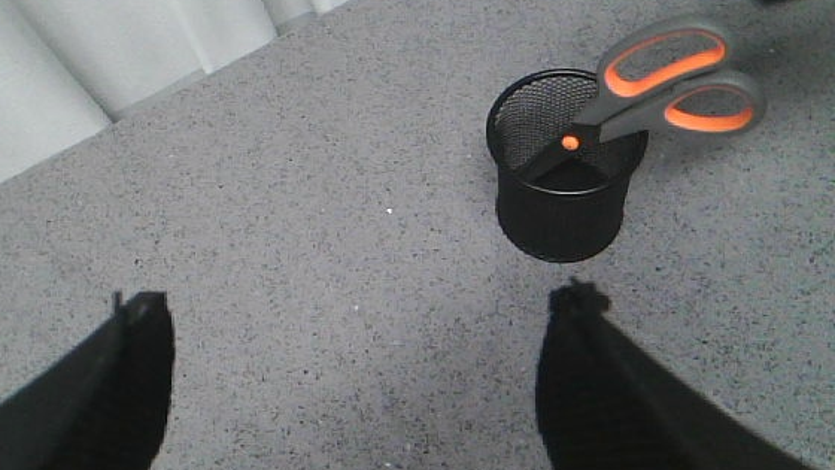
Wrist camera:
### left or right for the scissors at (x=631, y=105)
Right

### how far forward must the claw go to be level with the scissors at (x=631, y=105)
29.4 centimetres

